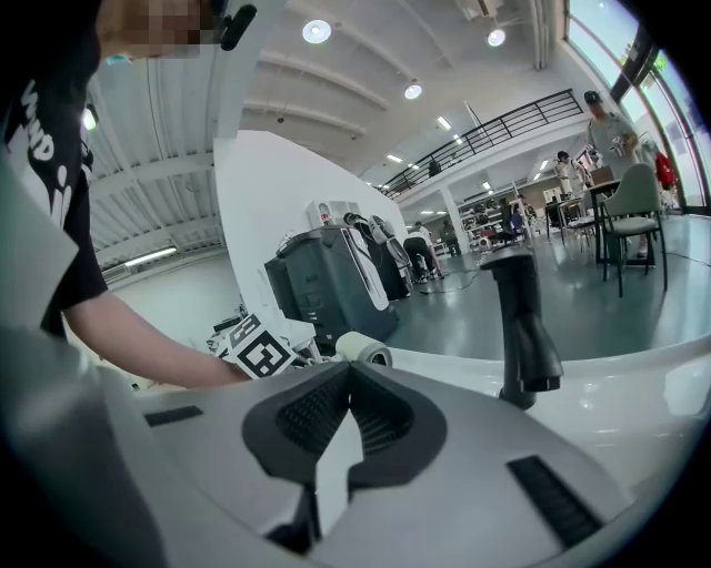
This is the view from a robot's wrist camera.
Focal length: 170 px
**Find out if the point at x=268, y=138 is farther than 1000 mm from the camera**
Yes.

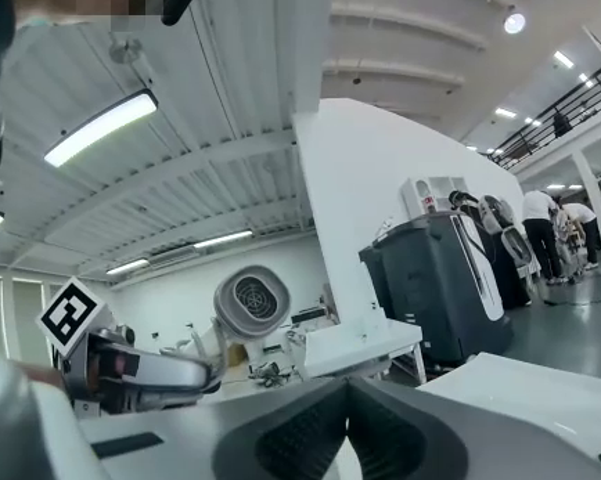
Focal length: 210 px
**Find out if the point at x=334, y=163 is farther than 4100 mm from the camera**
No.

